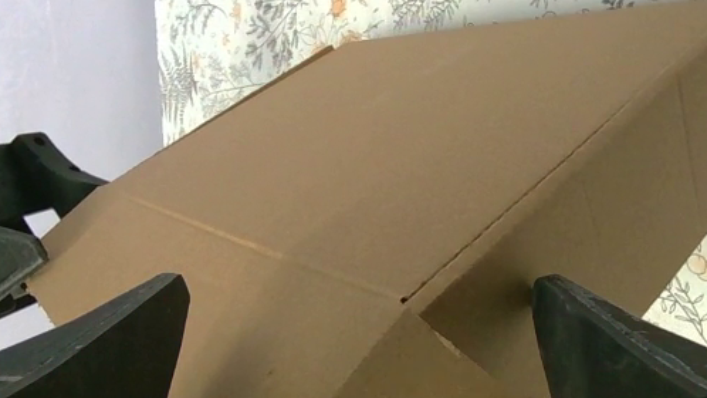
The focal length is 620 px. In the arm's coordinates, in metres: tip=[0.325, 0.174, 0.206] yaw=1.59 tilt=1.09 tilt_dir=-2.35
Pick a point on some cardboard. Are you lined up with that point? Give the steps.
Cardboard: pixel (459, 162)
Going straight down, the gripper lands at: (358, 284)
Error right in the image ≈ -0.014 m, ignoring height (the point only appears right of the landing spot because of the viewpoint)
Error up in the image ≈ 0.025 m
Image right, in the arm's axes = (cos(yaw), sin(yaw)) = (cos(1.59), sin(1.59)) = (-0.019, 1.000)
Image up, in the arm's axes = (-sin(yaw), cos(yaw)) = (-1.000, -0.019)
Move = error right × image right + error up × image up = -0.014 × (-0.019, 1.000) + 0.025 × (-1.000, -0.019) = (-0.025, -0.014) m
Target = tip + move = (0.325, 0.174) + (-0.025, -0.014) = (0.300, 0.160) m
Length of the move = √((-0.025)² + (-0.014)²) = 0.029 m
Lined up (within 0.02 m)? 0.029 ≥ 0.02, so no
